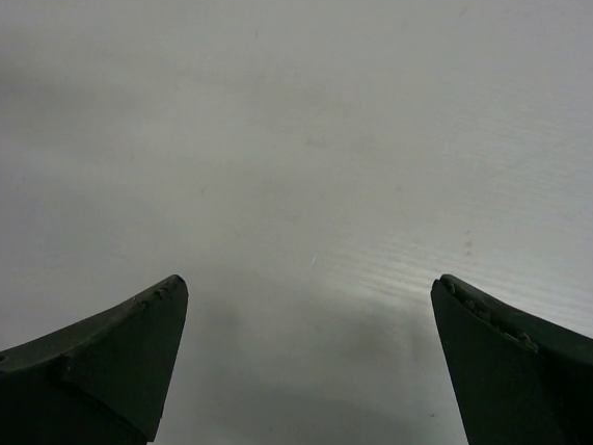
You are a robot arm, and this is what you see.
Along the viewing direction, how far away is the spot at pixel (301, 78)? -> Looks like 22.4 cm.
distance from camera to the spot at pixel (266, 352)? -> 19.4 cm from the camera.
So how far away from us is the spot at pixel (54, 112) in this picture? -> Looks like 24.9 cm.
